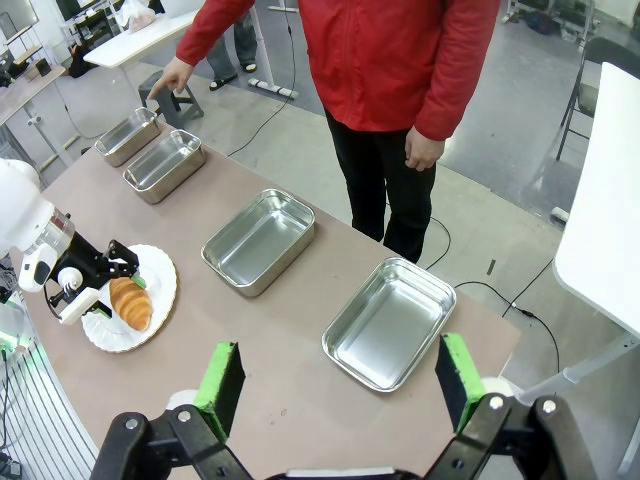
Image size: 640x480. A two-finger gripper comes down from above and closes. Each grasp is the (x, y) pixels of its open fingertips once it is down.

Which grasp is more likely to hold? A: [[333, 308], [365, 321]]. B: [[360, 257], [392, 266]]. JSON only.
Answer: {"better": "A", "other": "finger_hits_object"}

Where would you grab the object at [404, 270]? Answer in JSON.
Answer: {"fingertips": [[355, 282], [378, 306]]}

